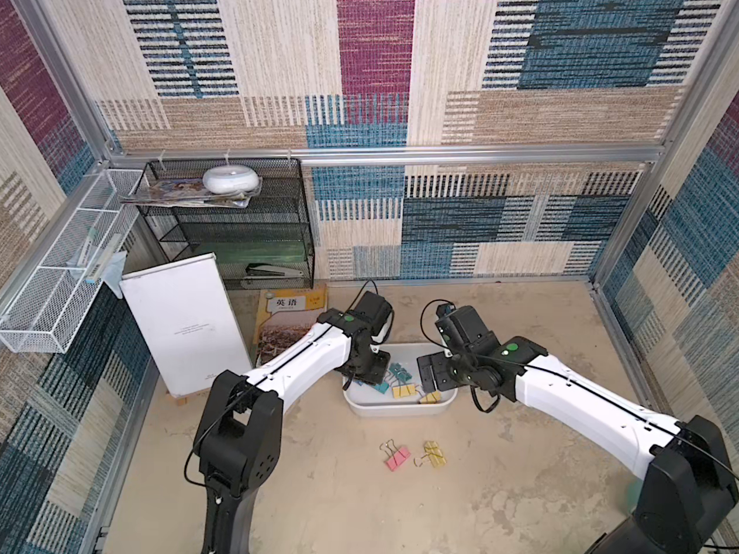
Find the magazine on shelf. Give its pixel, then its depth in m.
(192, 193), 0.917 m
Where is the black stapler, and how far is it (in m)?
(257, 268), 1.124 m
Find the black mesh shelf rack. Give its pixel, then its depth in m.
(264, 244), 1.115 m
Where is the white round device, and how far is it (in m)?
(231, 180), 0.881 m
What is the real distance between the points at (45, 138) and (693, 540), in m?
1.108
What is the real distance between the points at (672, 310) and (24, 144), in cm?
129.3
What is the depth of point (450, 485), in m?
0.879
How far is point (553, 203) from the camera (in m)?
1.092
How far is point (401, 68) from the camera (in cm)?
83.5
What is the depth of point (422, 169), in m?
1.017
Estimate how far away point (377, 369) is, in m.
0.855
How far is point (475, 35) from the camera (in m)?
0.794
